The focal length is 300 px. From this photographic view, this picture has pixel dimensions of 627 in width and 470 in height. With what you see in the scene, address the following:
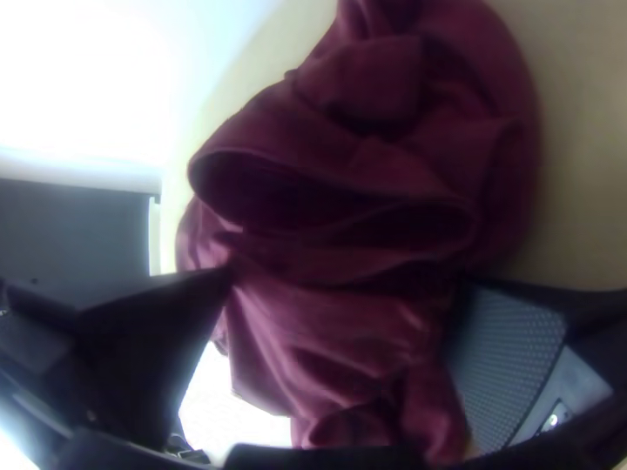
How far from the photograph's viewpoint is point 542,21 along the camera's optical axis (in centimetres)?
5.5

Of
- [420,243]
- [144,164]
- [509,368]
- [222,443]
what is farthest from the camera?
[144,164]

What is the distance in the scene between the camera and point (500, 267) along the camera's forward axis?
0.074 metres

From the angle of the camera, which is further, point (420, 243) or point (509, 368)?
point (420, 243)

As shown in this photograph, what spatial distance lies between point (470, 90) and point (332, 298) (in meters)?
0.076

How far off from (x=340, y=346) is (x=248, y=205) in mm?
54

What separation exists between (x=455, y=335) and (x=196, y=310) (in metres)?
0.078

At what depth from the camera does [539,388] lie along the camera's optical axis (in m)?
0.043

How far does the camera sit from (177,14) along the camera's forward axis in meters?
0.321

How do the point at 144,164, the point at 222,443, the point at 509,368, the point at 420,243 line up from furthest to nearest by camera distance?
the point at 144,164
the point at 222,443
the point at 420,243
the point at 509,368

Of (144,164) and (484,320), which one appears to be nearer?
(484,320)

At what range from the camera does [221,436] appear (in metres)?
0.322

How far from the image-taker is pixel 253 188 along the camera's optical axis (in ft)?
0.316

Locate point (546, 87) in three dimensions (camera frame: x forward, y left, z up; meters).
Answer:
(0.061, -0.070, 0.042)

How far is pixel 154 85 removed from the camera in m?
0.513

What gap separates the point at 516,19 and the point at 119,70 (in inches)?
25.00

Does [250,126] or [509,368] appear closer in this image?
[509,368]

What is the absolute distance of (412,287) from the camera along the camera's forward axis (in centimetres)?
8.2

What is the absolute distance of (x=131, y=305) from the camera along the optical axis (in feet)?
0.189

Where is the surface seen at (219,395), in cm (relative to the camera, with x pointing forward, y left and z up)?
(30.3, 11.1, -19.1)

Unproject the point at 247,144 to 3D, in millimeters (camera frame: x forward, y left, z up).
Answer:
(90, 21, 28)

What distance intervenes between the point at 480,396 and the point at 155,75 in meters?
0.657

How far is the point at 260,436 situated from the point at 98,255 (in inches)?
61.69
